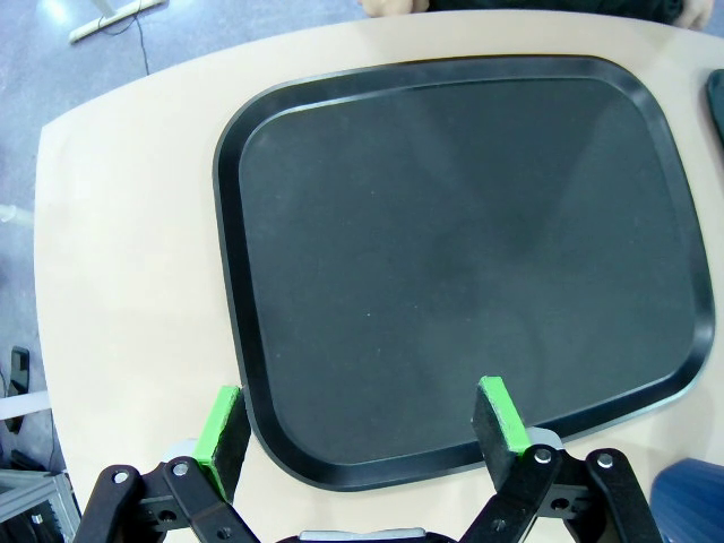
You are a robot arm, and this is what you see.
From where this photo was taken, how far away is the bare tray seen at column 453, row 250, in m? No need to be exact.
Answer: Depth: 0.25 m.
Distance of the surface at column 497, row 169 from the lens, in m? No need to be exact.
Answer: Close to 0.26 m.
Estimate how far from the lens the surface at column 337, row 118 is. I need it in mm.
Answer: The camera is 263 mm from the surface at column 337, row 118.
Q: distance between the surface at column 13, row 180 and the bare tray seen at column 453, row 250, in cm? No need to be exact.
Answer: Just about 182 cm.
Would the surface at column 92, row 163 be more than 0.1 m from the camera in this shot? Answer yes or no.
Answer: Yes
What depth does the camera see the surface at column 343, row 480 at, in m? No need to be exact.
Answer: It's roughly 0.23 m from the lens.
